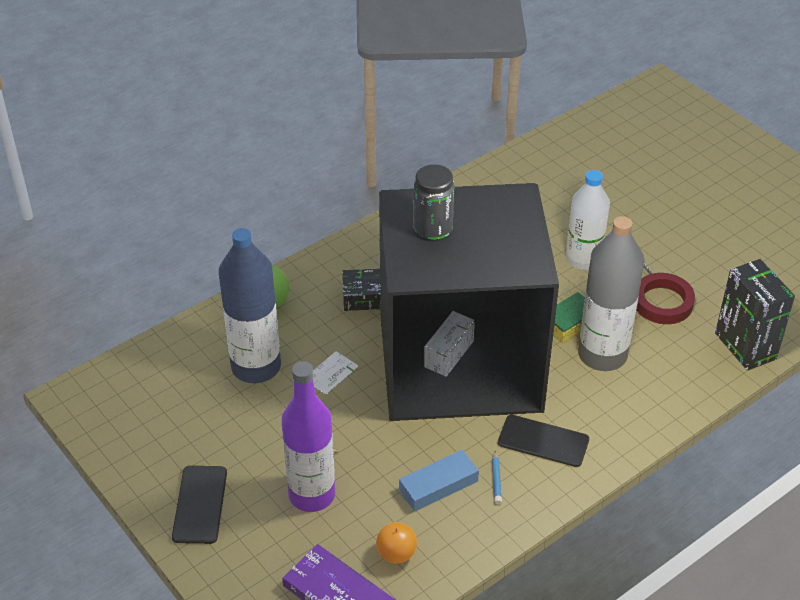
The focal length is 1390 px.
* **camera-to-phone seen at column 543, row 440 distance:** 8 feet
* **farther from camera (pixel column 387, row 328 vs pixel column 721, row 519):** Pixel column 721, row 519
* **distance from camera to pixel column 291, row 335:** 8 feet
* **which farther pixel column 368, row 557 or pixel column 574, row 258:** Pixel column 574, row 258
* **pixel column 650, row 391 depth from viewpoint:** 8 feet
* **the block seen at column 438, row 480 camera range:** 7 feet
